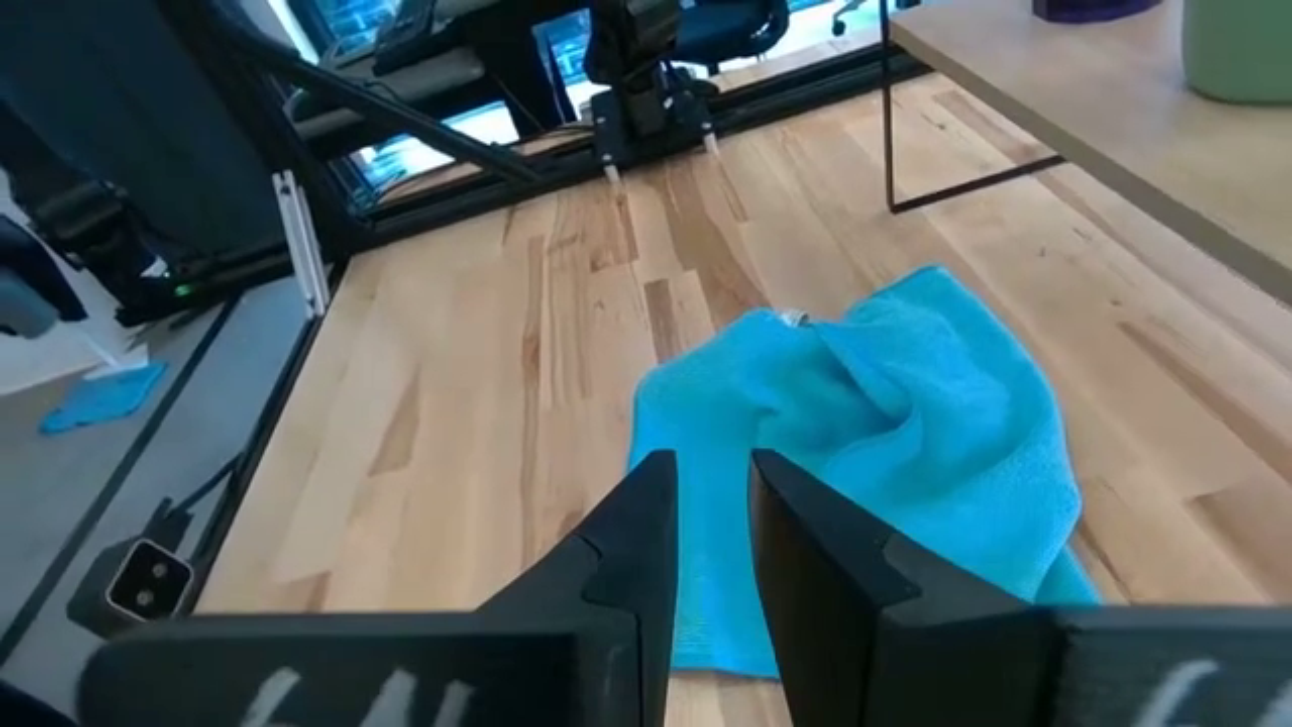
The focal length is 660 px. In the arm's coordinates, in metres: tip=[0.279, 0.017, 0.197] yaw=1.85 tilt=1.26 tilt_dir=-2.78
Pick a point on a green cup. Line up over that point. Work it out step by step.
Green cup: pixel (1236, 43)
Where the gripper would land: below the image
Error right in the image ≈ 0.200 m
Error up in the image ≈ 0.185 m
Image right, in the arm's axes = (cos(yaw), sin(yaw)) = (cos(1.85), sin(1.85)) = (-0.276, 0.961)
Image up, in the arm's axes = (-sin(yaw), cos(yaw)) = (-0.961, -0.276)
Move = error right × image right + error up × image up = 0.200 × (-0.276, 0.961) + 0.185 × (-0.961, -0.276) = (-0.233, 0.141) m
Goal = tip + move = (0.279, 0.017) + (-0.233, 0.141) = (0.046, 0.158) m
Distance to move = √((-0.233)² + 0.141²) = 0.272 m
Lined up before the move (within 0.02 m)? 0.272 ≥ 0.02, so no
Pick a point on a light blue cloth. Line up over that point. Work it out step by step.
Light blue cloth: pixel (899, 396)
Where the gripper would land: below the image
Error right in the image ≈ 0.068 m
Error up in the image ≈ 0.165 m
Image right, in the arm's axes = (cos(yaw), sin(yaw)) = (cos(1.85), sin(1.85)) = (-0.276, 0.961)
Image up, in the arm's axes = (-sin(yaw), cos(yaw)) = (-0.961, -0.276)
Move = error right × image right + error up × image up = 0.068 × (-0.276, 0.961) + 0.165 × (-0.961, -0.276) = (-0.177, 0.020) m
Goal = tip + move = (0.279, 0.017) + (-0.177, 0.020) = (0.102, 0.037) m
Distance to move = √((-0.177)² + 0.020²) = 0.178 m
Lined up before the move (within 0.02 m)? 0.178 ≥ 0.02, so no
